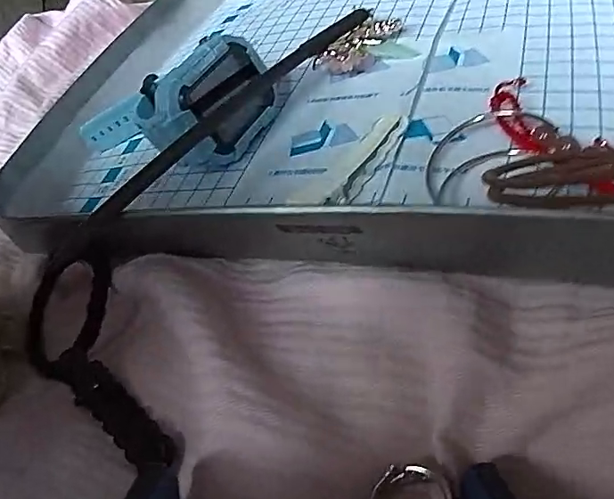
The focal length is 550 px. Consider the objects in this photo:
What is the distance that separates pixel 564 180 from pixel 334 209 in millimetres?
66

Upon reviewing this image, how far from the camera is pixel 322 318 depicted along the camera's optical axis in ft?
0.463

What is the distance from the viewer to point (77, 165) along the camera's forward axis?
0.888 feet

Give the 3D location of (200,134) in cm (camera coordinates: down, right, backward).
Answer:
(-3.9, -3.5, -17.9)

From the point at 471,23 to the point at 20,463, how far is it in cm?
23.9

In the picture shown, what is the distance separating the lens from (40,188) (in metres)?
0.253

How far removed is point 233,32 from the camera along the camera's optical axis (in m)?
0.302

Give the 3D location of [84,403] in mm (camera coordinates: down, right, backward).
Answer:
(44, -67, -151)

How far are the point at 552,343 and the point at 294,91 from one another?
0.530ft

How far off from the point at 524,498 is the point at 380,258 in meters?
0.070

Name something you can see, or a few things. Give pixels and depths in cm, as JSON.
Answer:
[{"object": "tray", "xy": [506, 257], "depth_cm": 12.1}]

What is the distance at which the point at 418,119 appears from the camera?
187 mm

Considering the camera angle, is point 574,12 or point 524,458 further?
point 574,12

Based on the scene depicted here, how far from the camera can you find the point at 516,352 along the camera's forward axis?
11.1 centimetres

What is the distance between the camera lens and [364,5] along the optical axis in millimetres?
266

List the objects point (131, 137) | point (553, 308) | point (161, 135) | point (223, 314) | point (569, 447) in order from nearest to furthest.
point (569, 447)
point (553, 308)
point (223, 314)
point (161, 135)
point (131, 137)

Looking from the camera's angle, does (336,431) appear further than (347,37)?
No

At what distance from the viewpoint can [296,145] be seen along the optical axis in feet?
0.670
